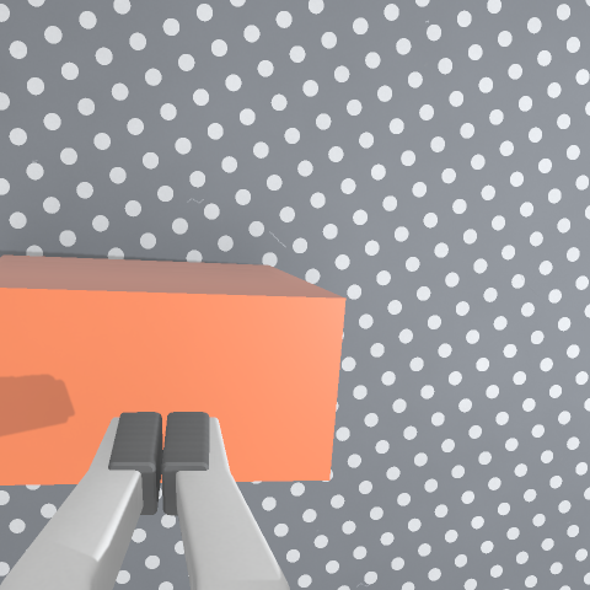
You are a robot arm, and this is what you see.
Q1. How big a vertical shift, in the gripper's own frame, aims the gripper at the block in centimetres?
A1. Up by 0.5 cm

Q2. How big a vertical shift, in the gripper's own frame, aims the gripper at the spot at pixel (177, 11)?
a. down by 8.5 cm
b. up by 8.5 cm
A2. b

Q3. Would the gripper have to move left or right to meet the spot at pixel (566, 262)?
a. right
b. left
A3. a

